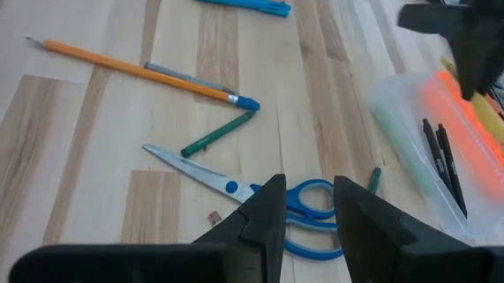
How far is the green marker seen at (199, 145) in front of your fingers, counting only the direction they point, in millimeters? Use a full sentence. The gripper's remaining advance to be level with the green marker seen at (199, 145) is 138 millimeters.
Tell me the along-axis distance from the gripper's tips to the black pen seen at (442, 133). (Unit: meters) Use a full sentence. In the pointing direction, the distance still to close between the jaws and the black pen seen at (442, 133) is 0.292 meters.
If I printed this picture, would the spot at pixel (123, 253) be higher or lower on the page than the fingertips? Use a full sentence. The spot at pixel (123, 253) is lower in the picture.
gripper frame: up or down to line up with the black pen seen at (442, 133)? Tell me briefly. Move the gripper down.
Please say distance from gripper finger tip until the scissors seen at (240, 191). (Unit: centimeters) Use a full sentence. Measured from the fingertips, the scissors seen at (240, 191) is 15.1 centimeters away.
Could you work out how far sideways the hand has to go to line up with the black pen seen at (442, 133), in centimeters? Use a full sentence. Measured sideways from the fingers, the position of the black pen seen at (442, 133) is 21.9 centimeters to the right.
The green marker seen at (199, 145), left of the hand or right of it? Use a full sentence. The side of the gripper that the green marker seen at (199, 145) is on is the left.
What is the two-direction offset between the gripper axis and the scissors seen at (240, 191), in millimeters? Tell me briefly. Move 48 millimeters to the left and 77 millimeters down.
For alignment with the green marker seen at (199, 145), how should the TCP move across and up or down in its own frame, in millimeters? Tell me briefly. Shift 85 millimeters to the left and 40 millimeters down.
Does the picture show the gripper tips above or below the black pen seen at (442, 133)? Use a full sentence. In the picture, the gripper tips are below the black pen seen at (442, 133).
